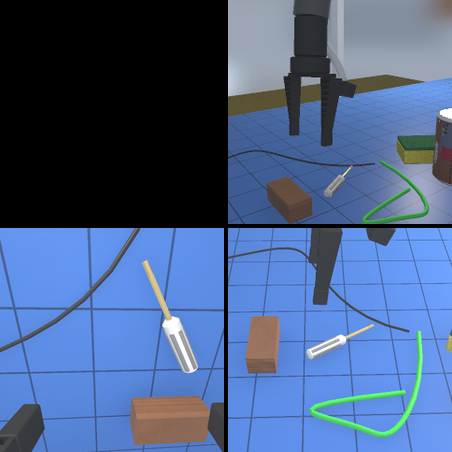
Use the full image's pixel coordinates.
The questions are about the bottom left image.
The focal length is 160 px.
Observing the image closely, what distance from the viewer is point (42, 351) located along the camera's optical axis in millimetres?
140

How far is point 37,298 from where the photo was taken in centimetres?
12.3

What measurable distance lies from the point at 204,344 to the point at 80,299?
0.377ft

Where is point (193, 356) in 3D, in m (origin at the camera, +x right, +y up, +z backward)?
(0.070, -0.014, -0.137)

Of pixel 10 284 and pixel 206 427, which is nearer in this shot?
pixel 10 284

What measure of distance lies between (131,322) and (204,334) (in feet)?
0.217

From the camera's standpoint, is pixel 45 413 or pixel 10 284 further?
pixel 45 413

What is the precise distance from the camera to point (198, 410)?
150 mm

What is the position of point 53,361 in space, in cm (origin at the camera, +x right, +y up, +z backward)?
(-5.1, -1.9, -14.4)

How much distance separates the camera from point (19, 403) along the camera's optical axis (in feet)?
0.523

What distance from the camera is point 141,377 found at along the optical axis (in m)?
0.156

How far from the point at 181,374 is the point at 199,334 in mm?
43

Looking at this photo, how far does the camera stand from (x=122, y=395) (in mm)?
163

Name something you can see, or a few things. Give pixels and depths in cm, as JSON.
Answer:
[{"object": "screwdriver", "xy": [173, 329], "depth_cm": 12.3}, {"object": "block", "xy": [169, 420], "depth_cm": 14.2}]

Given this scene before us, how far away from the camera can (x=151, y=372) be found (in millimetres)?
154

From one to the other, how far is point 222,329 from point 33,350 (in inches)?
6.46

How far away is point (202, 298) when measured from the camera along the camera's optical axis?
13.0 centimetres
